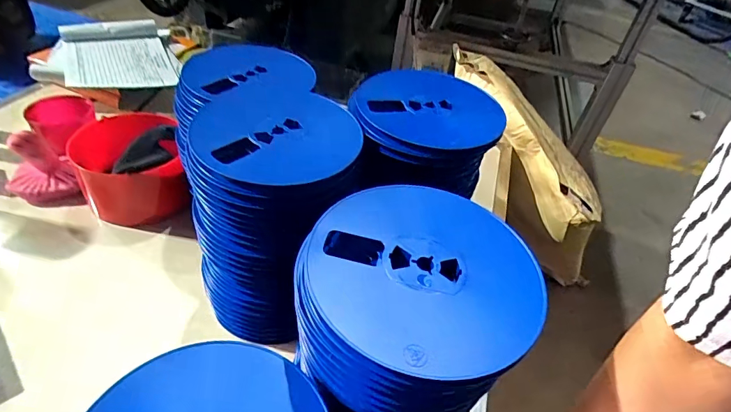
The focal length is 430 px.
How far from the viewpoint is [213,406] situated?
12.14 inches

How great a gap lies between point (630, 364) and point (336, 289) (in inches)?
8.96

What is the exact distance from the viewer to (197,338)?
576mm

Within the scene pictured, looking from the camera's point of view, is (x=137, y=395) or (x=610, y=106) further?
(x=610, y=106)

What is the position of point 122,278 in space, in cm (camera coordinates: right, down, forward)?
(-34.2, 10.2, 60.9)

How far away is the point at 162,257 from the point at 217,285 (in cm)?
17.5

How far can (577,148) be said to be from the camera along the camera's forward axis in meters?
1.294

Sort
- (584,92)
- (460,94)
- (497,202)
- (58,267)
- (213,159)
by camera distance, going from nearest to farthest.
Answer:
(213,159) < (460,94) < (58,267) < (497,202) < (584,92)

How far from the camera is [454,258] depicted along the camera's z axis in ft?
1.089

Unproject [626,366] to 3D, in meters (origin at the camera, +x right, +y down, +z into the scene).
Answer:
(0.196, 0.120, 0.325)

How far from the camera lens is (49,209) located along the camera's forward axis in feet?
2.226

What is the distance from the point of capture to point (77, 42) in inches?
36.97

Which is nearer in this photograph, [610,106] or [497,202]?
[497,202]

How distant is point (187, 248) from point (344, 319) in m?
0.434

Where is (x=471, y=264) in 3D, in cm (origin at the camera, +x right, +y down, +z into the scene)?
(8.0, 4.4, 33.0)

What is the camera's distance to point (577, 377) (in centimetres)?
125.8

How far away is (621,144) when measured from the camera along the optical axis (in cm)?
185.7

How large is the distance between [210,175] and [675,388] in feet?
1.321

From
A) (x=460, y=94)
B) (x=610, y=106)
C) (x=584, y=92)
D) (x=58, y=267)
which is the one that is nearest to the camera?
(x=460, y=94)

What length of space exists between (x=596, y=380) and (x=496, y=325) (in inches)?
4.82

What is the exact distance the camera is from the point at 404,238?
0.340 m

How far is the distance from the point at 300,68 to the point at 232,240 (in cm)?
29.2

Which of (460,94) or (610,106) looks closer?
(460,94)
